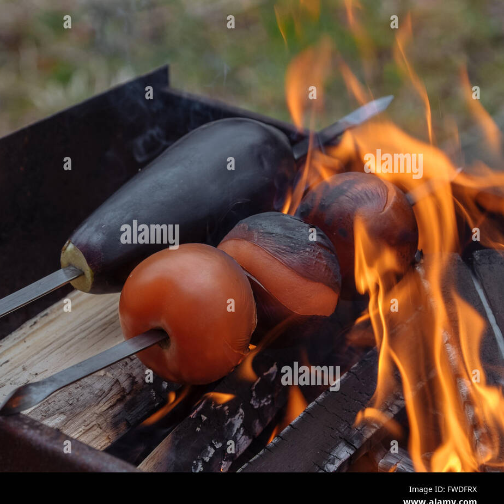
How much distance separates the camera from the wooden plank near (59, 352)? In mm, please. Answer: Roughly 636 millimetres.
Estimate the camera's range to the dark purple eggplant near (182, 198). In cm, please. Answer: Roughly 61.0 centimetres.
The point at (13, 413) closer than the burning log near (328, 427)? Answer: yes
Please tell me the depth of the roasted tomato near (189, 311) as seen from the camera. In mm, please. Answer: Roughly 519 millimetres.
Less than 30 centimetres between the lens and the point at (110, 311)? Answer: no
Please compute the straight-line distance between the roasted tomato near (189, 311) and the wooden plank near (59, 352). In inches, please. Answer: Around 5.6 inches, point to point.
